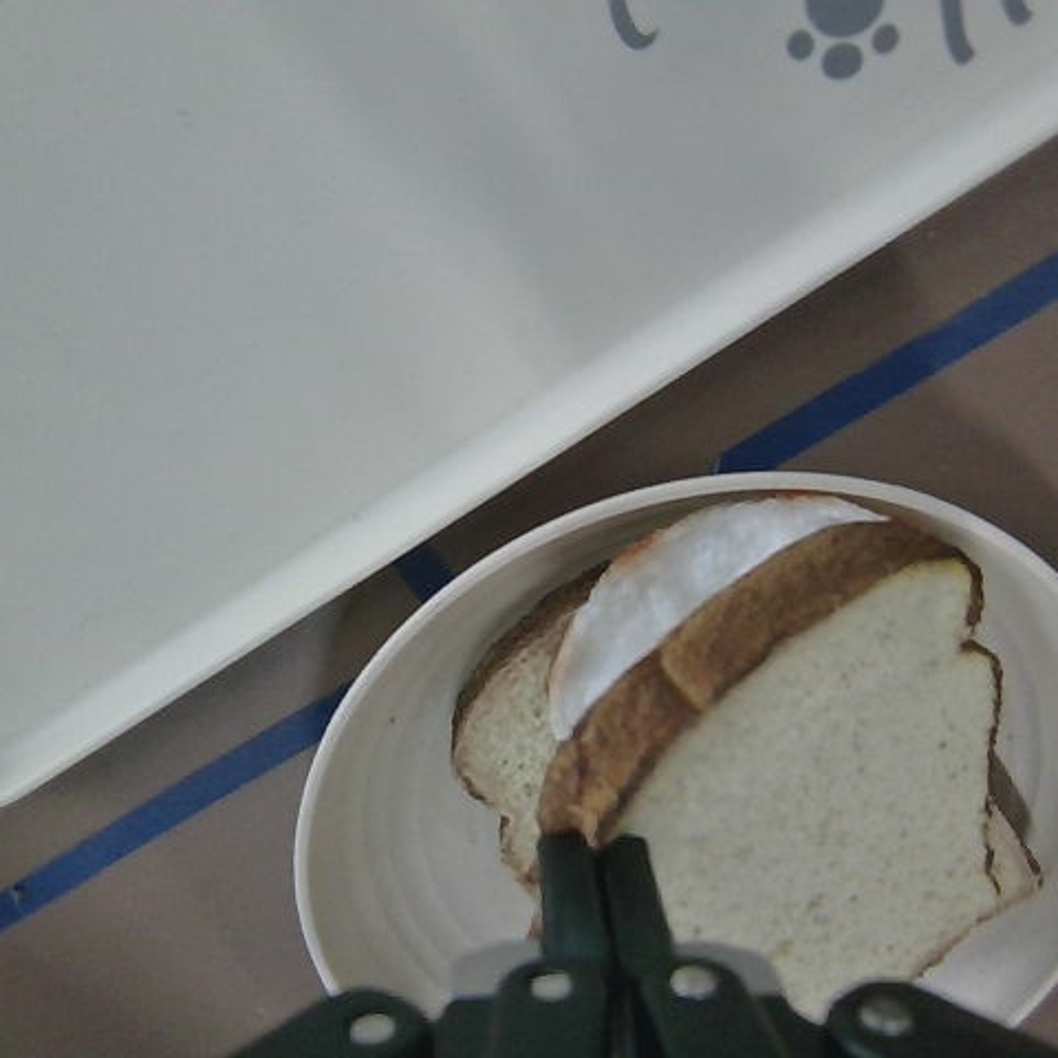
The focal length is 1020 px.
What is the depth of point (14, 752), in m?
0.238
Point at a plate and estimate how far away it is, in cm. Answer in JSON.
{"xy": [406, 887], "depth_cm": 25.8}
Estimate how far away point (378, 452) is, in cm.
21.9
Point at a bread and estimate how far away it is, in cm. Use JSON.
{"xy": [792, 750], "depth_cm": 17.7}
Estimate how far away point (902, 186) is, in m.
0.201
